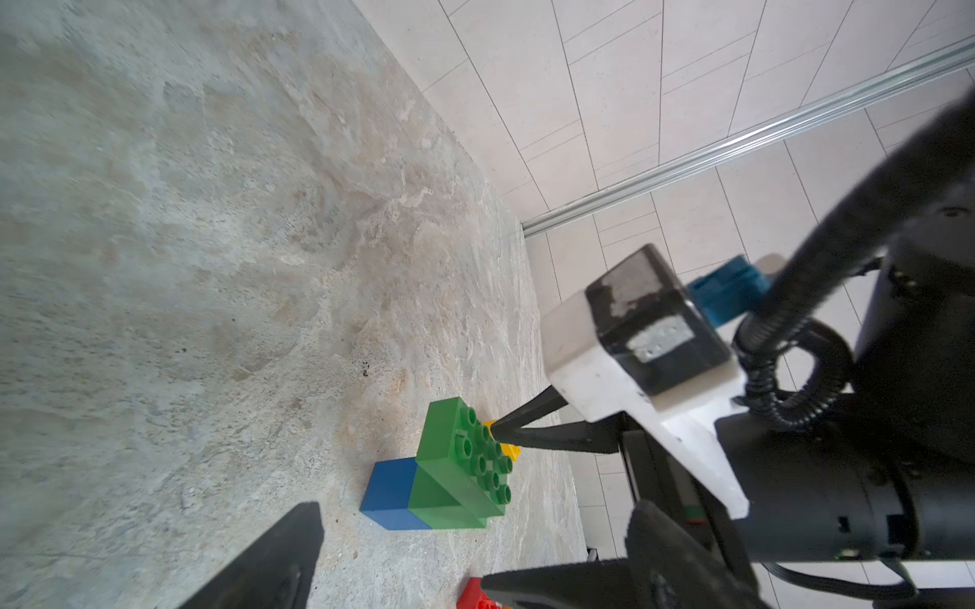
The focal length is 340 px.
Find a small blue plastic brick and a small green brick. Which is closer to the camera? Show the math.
Small blue plastic brick: at (384, 506), depth: about 20.3 cm
Small green brick: at (462, 458), depth: about 16.1 cm
Depths: 16.1 < 20.3
Closer: small green brick
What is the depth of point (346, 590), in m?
0.19
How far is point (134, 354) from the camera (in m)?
0.13
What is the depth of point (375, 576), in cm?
20.7
